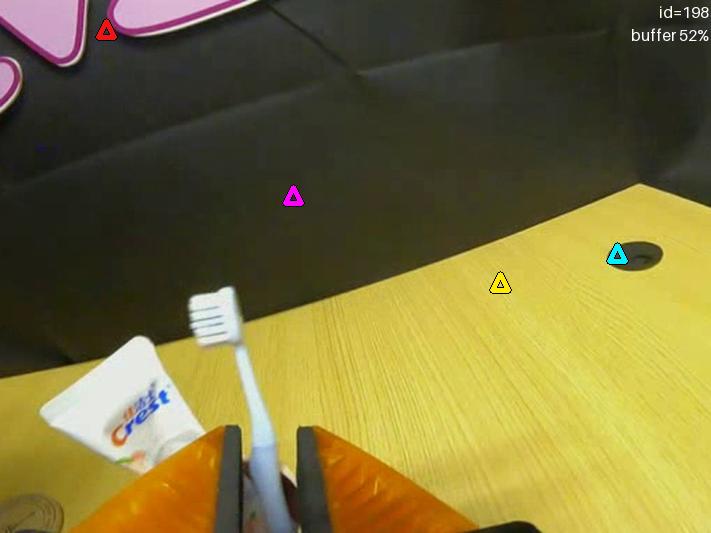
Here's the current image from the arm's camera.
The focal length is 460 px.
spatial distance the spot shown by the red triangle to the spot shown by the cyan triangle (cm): 49
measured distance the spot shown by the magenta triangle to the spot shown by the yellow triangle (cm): 20
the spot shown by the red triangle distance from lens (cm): 26
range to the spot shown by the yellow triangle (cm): 39
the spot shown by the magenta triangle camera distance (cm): 38
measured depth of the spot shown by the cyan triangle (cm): 36
